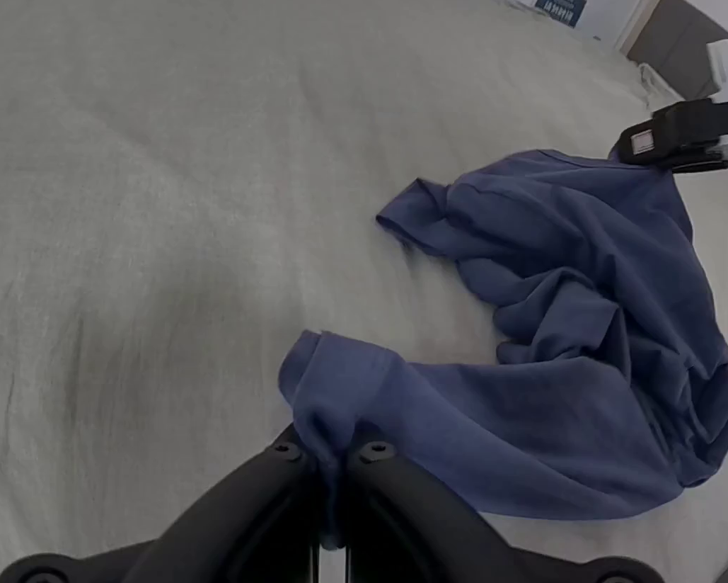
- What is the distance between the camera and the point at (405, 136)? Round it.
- Roughly 32 cm.
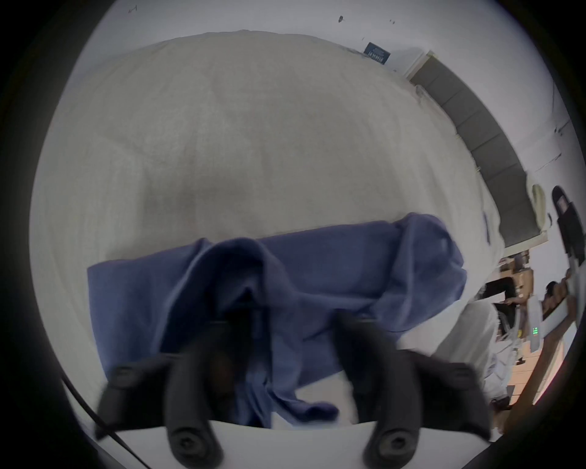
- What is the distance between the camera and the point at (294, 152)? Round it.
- Roughly 18 cm.
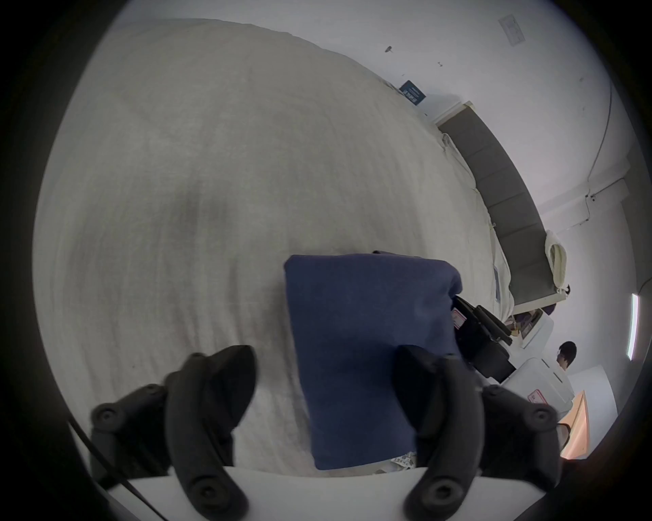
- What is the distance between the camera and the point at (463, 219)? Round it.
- Roughly 45 cm.
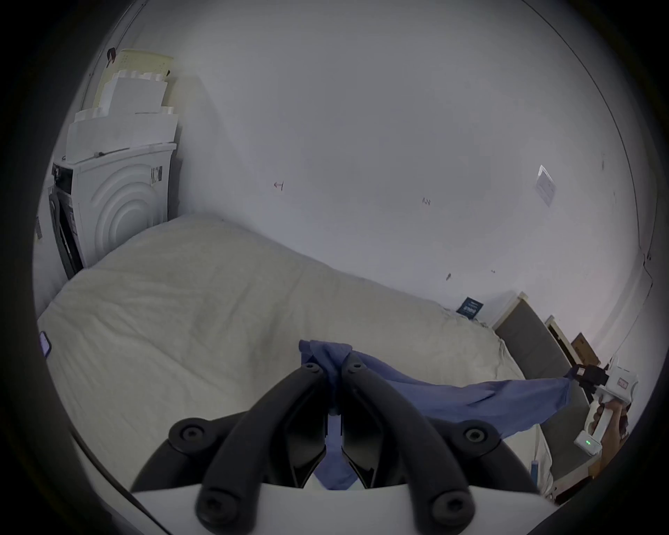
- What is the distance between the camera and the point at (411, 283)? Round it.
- Roughly 100 cm.
